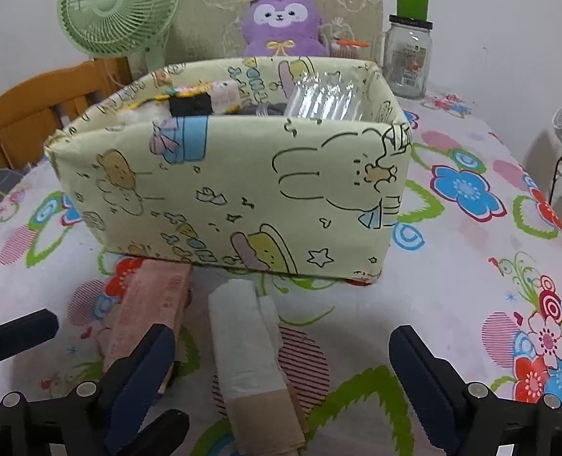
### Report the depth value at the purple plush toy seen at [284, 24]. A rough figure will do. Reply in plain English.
It's 0.40 meters away.

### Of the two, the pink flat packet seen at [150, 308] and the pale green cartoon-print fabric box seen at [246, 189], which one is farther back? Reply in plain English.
The pink flat packet is the more distant one.

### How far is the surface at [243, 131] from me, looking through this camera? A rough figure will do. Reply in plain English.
Maybe 0.11 meters.

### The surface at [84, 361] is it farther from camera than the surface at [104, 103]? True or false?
false

